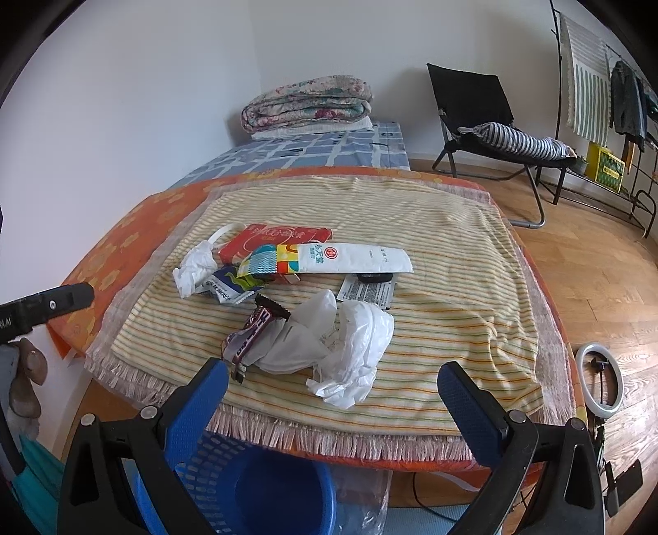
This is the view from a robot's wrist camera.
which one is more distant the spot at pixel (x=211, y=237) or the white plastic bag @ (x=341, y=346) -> spot at pixel (x=211, y=237)
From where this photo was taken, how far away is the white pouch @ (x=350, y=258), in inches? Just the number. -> 11.1
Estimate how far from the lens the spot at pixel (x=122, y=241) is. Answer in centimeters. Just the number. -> 52.7
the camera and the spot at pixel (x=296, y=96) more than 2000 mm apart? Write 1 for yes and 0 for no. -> 0
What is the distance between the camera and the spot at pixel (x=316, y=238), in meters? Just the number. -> 0.298
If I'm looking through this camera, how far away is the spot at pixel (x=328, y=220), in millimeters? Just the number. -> 403
